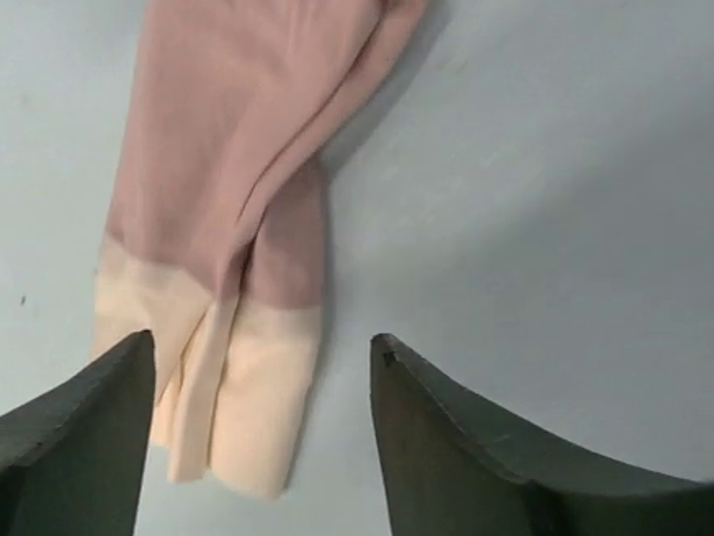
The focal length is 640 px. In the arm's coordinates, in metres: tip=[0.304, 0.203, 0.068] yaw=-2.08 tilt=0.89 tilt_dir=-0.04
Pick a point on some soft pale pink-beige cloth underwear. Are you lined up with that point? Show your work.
Soft pale pink-beige cloth underwear: pixel (285, 8)
Where the gripper would land, going straight down: (353, 306)
Offset right in the image ≈ -0.021 m
Offset up in the image ≈ 0.091 m
Image right, in the arm's axes = (cos(yaw), sin(yaw)) = (cos(-2.08), sin(-2.08)) = (-0.487, -0.873)
Image up, in the arm's axes = (-sin(yaw), cos(yaw)) = (0.873, -0.487)
Move = offset right × image right + offset up × image up = -0.021 × (-0.487, -0.873) + 0.091 × (0.873, -0.487) = (0.090, -0.026) m
Goal = tip + move = (0.304, 0.203) + (0.090, -0.026) = (0.394, 0.177) m
Length of the move = √(0.090² + (-0.026)²) = 0.094 m
Lined up (within 0.02 m)? 0.094 ≥ 0.02, so no
